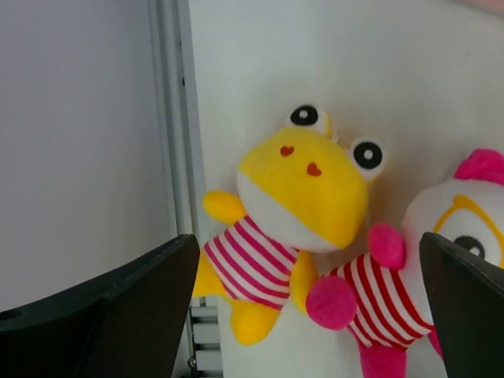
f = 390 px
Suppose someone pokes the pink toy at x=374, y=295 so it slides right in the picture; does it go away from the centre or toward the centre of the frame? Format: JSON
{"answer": "away from the centre"}
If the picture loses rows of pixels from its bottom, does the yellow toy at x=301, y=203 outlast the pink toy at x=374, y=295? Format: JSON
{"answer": "yes"}
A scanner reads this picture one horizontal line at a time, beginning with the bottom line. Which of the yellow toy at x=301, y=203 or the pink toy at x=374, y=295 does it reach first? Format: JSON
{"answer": "the pink toy"}
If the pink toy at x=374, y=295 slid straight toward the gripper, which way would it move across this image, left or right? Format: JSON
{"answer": "left"}
